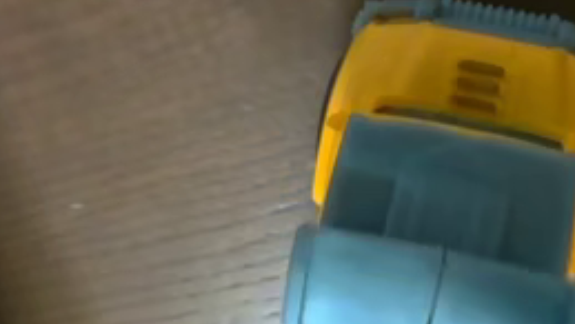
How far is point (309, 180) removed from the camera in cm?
18.5

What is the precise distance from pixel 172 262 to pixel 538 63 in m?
0.115

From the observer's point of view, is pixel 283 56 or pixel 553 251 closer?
pixel 553 251

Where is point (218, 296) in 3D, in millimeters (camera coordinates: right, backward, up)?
(-18, -197, -37)

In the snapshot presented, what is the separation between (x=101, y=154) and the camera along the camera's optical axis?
20.1cm

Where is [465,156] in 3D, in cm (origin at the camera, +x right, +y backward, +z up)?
(2.7, -10.8, 0.1)

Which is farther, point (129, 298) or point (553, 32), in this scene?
point (129, 298)

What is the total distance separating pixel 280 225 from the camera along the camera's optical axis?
189 millimetres

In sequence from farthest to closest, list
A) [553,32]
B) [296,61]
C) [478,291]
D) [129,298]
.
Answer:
[129,298]
[296,61]
[553,32]
[478,291]

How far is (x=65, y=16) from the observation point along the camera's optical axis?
7.78 inches

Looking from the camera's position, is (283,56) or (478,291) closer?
(478,291)

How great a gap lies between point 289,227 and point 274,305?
2.2 cm

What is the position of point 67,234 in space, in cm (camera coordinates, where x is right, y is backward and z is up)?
(-6.0, -20.8, -2.1)

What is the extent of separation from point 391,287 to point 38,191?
134mm

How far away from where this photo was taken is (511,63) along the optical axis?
0.125 m

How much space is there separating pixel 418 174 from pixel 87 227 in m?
0.123

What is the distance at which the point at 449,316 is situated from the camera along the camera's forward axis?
0.332 ft

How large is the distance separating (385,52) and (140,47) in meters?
0.082

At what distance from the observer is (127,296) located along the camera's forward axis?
205mm

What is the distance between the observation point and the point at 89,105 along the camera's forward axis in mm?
200

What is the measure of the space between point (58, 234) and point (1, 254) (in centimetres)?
2.0

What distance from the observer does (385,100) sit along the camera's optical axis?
12.7 cm

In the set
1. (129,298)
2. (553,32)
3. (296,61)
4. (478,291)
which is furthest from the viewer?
(129,298)
